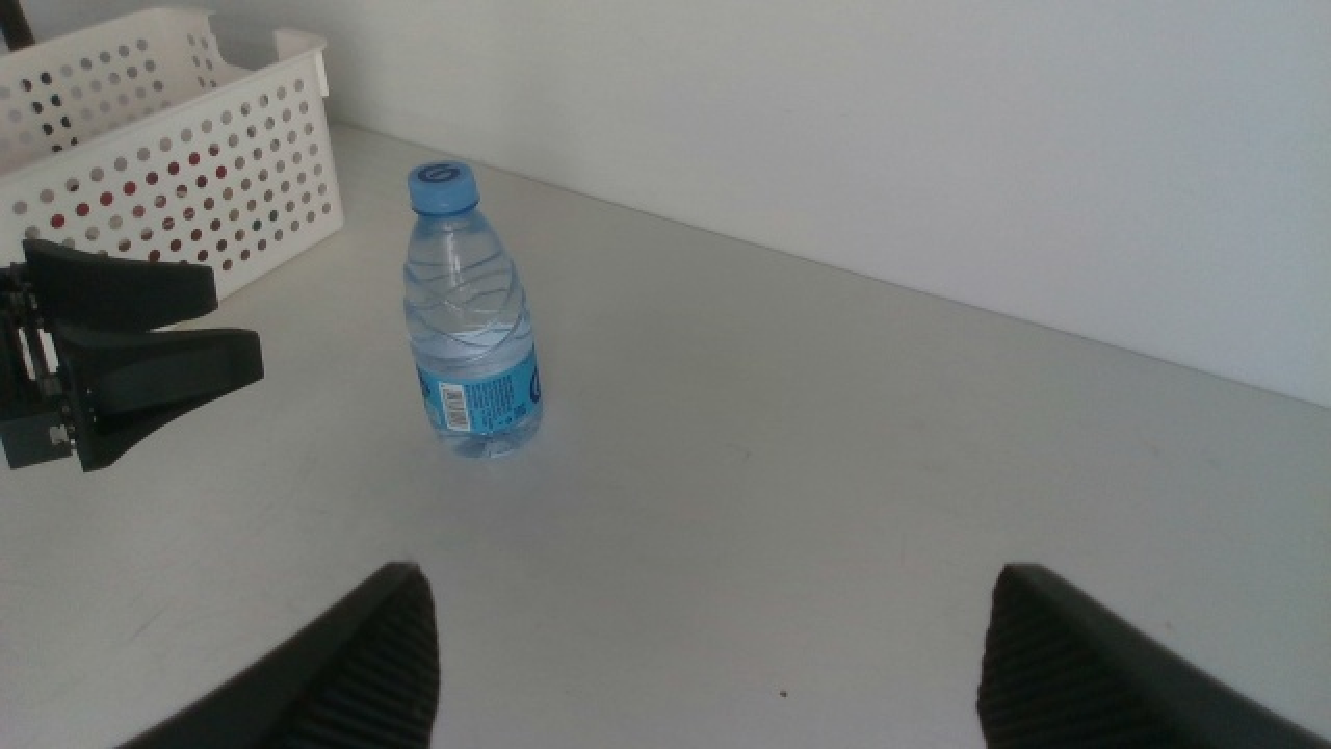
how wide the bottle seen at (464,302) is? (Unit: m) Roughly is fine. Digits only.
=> 0.06
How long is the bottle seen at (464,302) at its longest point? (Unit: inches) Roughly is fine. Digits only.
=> 7
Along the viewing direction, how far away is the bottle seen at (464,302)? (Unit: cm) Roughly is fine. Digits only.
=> 48
